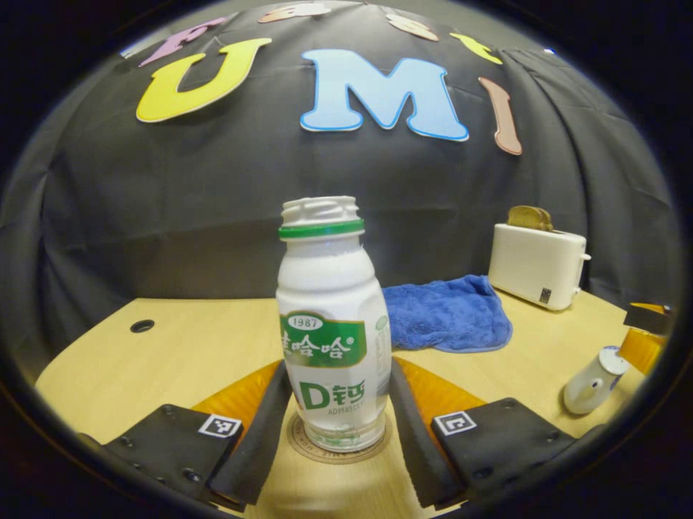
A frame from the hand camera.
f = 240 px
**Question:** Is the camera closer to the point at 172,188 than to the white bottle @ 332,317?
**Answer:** No.

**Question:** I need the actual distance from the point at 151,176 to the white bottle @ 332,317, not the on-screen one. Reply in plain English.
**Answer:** The actual distance between the point at 151,176 and the white bottle @ 332,317 is close to 52.7 cm.

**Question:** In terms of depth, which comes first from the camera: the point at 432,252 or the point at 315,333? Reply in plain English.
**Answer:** Out of the point at 432,252 and the point at 315,333, closest to the camera is the point at 315,333.

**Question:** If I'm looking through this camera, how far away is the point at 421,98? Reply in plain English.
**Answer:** The point at 421,98 lies at roughly 39.2 cm from the camera.

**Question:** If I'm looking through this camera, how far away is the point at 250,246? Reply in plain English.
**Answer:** The point at 250,246 lies at roughly 41.6 cm from the camera.

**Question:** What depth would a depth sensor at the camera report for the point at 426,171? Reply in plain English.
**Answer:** Relative to the camera, the point at 426,171 sits at a depth of 44.1 cm.

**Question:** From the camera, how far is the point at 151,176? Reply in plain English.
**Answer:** The z-distance from the camera to the point at 151,176 is 33.0 cm.

